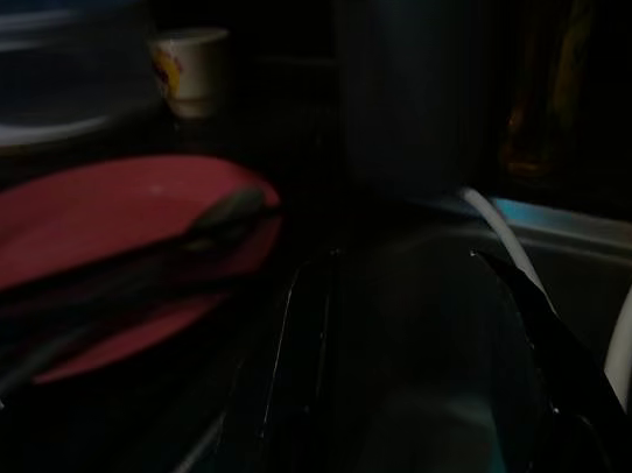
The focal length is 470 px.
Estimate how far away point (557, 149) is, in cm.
35.2
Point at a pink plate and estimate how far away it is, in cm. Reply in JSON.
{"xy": [71, 218], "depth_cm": 32.5}
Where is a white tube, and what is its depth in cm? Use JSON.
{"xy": [491, 217], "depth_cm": 33.8}
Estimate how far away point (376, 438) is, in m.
0.375
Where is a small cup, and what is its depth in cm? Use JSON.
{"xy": [191, 57], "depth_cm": 46.9}
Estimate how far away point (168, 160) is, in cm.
36.6
